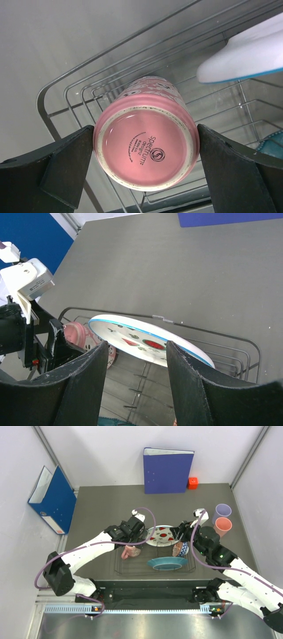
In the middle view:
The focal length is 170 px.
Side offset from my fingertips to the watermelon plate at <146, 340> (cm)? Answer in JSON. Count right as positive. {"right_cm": 1.1}
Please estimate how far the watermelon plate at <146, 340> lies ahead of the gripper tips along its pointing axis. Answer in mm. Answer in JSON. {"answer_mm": 70}
